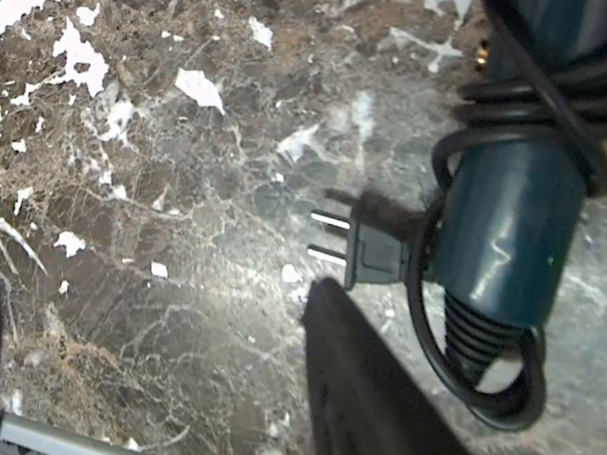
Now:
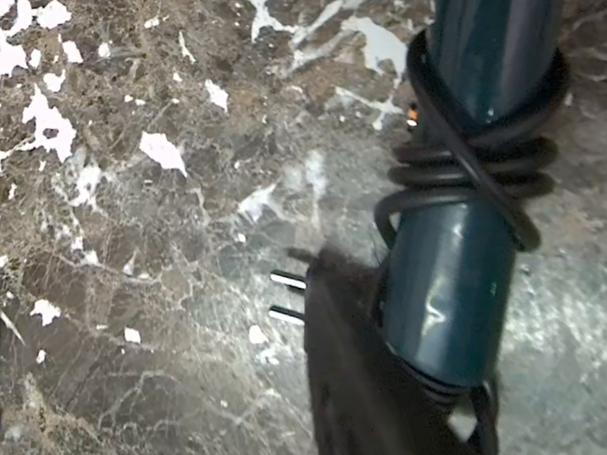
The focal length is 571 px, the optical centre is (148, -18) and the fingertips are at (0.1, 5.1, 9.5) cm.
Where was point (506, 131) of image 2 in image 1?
[590, 69]
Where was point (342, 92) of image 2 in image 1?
[397, 32]
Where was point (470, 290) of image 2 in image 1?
[535, 231]
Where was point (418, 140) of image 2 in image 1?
[488, 77]
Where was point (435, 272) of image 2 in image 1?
[499, 211]
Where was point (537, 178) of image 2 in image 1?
out of view
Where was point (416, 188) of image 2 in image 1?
[484, 125]
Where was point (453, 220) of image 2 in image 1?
[524, 159]
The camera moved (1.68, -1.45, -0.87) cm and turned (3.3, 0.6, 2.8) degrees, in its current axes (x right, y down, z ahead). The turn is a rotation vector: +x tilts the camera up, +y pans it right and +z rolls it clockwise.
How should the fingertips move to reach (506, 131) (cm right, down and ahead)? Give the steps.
Same point in image 1: (590, 69)
Lens distortion: small
Corrected for the turn = (590, 69) rotated by (-3.3, -0.6, -2.8) degrees = (589, 80)
Shift in x = 589 - 506 = 83 px
Pixels from centre = 589 - 148 = 441 px
Depth = (focal length * move right - pixels from centre * move ahead) / shift = (571 * 1.68 - 441 * (-0.87)) / 83 = (959.28 - (-383.67)) / 83 = 1342.95 / 83 = 16.2 cm
Right of the camera ≈ 10.2 cm
Down from the camera ≈ 3.9 cm
From the fingertips = (right, down, depth) - fingertips = (10.2, 3.9, 16.2) - (0.1, 5.1, 9.5) = (10.1, -1.2, 6.7) cm
Is that point where the fingertips would close? no
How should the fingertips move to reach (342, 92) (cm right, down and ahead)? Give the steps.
Same point in image 1: (397, 32)
Lens distortion: small
Corrected for the turn = (397, 32) rotated by (-3.3, -0.6, -2.8) degrees = (394, 53)
Shift in x = 394 - 342 = 52 px
Pixels from centre = 394 - 148 = 246 px
Depth = (focal length * move right - pixels from centre * move ahead) / shift = (571 * 1.68 - 246 * (-0.87)) / 52 = (959.28 - (-214.02)) / 52 = 1173.3 / 52 = 22.6 cm
Right of the camera ≈ 7.6 cm
Down from the camera ≈ 4.0 cm
From the fingertips = (right, down, depth) - fingertips = (7.6, 4.0, 22.6) - (0.1, 5.1, 9.5) = (7.5, -1.1, 13.1) cm
Is that point where the fingertips would close? no
